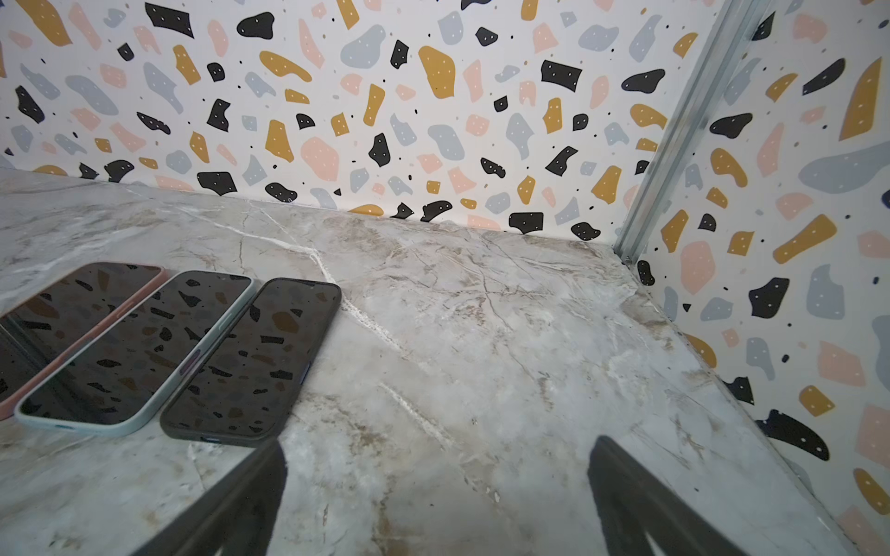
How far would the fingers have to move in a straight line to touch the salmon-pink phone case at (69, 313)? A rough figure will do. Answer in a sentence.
The separation between the fingertips and the salmon-pink phone case at (69, 313) measures 33 centimetres.
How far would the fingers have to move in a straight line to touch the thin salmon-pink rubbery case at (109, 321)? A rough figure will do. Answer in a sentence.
The separation between the fingertips and the thin salmon-pink rubbery case at (109, 321) measures 30 centimetres.
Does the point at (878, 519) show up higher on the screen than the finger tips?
No.
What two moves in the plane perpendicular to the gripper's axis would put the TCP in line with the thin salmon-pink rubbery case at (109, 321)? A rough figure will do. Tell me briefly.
Move the gripper 26 centimetres left and 5 centimetres down.
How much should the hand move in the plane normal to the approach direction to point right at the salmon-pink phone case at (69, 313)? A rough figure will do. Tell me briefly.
You'd move 29 centimetres left and 5 centimetres down.
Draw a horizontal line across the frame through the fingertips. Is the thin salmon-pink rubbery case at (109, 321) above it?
Yes.
